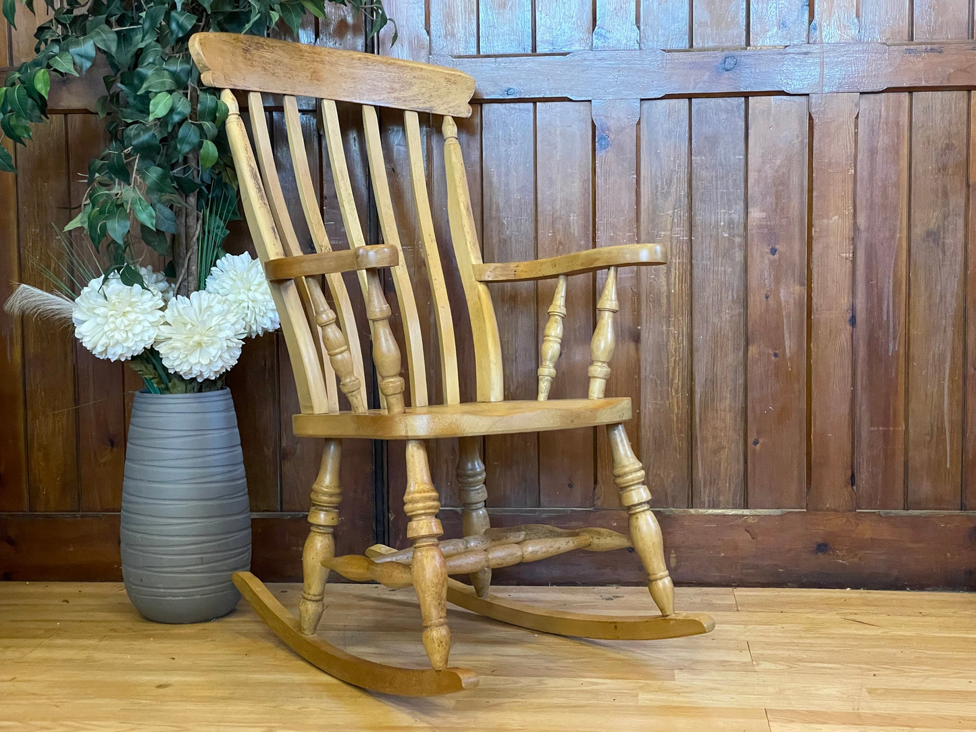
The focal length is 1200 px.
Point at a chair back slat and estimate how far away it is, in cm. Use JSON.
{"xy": [267, 252], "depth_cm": 198.4}
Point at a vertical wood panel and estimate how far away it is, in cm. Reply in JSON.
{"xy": [831, 304], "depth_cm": 236.2}
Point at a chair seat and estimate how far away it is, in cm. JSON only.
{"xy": [467, 420], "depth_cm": 180.7}
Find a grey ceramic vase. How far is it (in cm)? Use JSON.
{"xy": [184, 508], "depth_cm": 214.9}
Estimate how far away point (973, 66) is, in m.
2.305
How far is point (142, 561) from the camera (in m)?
2.152
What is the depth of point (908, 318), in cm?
235.7
